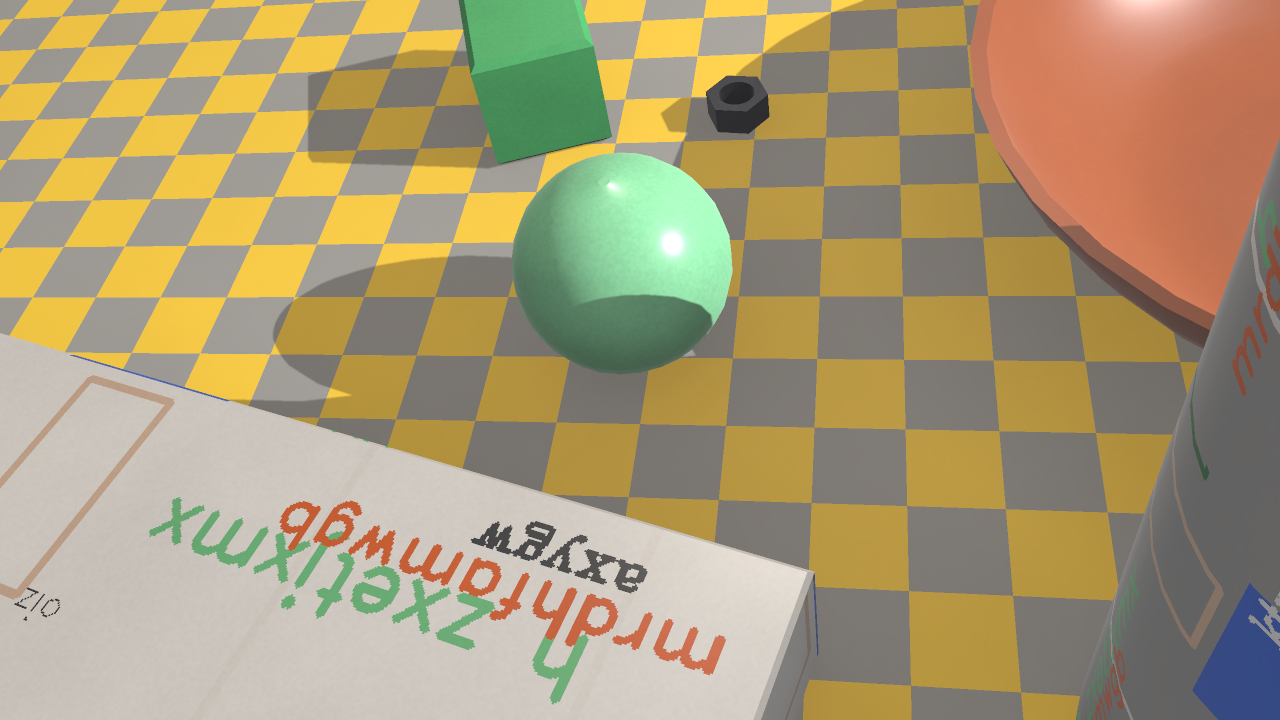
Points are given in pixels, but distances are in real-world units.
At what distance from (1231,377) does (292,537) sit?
0.136m

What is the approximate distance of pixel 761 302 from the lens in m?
0.235

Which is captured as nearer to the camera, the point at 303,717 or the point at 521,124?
the point at 303,717

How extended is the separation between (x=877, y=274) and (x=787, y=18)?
0.093 m

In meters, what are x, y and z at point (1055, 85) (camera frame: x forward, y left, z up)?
(0.237, -0.085, 0.056)

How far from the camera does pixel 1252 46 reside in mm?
254

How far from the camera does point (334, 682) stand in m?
0.163

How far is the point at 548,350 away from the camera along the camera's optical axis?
9.25 inches

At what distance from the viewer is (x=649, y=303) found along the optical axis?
20.0cm

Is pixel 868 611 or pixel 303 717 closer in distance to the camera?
pixel 303 717

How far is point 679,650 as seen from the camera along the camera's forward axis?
0.159m

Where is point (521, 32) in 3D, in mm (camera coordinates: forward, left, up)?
(259, 27, 73)

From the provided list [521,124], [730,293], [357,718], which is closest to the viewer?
[357,718]

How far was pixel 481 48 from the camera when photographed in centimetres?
25.7

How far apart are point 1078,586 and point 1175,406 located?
0.042 m

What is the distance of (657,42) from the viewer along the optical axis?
0.298 metres

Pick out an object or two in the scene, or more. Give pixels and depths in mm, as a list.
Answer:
- block (534, 75): 257 mm

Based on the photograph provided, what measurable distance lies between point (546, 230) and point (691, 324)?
0.101 ft
